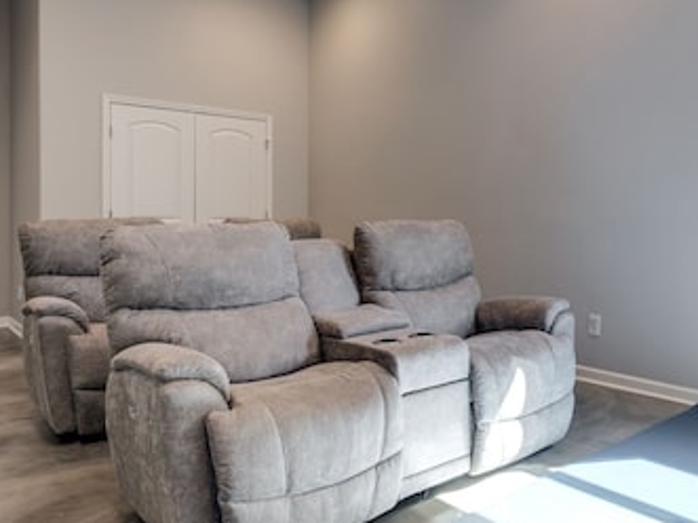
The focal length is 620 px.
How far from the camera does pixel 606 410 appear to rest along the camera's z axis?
320 cm

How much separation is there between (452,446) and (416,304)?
853mm

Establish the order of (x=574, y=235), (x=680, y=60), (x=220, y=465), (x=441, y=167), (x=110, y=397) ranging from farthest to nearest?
(x=441, y=167), (x=574, y=235), (x=680, y=60), (x=110, y=397), (x=220, y=465)

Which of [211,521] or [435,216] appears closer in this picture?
[211,521]

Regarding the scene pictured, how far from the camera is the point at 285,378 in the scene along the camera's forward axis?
2378 mm

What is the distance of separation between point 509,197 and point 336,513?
9.05ft

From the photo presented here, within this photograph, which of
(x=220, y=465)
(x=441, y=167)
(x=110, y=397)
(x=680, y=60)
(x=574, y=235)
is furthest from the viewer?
(x=441, y=167)

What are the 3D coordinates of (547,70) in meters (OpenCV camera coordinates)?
(1.30, -1.25, 3.87)

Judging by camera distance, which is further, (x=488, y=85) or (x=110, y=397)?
(x=488, y=85)

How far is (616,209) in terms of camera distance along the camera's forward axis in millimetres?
3504

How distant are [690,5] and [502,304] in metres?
1.92

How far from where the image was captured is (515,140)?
4.13 meters

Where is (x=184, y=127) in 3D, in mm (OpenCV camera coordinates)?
(-1391, -1188, 5729)

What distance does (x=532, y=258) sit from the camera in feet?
13.3

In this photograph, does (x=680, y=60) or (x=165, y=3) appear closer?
(x=680, y=60)

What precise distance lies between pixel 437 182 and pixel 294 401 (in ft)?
10.2

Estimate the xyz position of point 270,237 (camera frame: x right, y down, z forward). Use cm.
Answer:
(-31, -11, 275)

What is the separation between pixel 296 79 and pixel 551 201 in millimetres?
3303

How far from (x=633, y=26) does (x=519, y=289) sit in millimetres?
1832

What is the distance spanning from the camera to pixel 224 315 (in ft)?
8.25

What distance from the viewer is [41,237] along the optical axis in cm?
380

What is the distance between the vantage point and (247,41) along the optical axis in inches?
235

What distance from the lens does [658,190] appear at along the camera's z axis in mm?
3271
